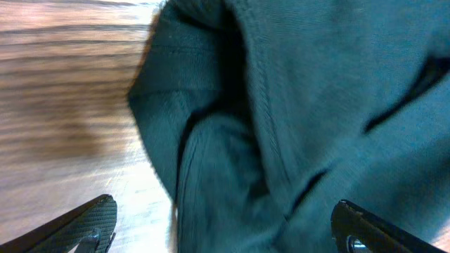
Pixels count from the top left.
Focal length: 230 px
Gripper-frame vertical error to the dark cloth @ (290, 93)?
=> Up 1.3 in.
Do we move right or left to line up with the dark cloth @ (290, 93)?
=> Right.
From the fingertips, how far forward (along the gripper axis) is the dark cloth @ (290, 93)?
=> Roughly 1.9 in.
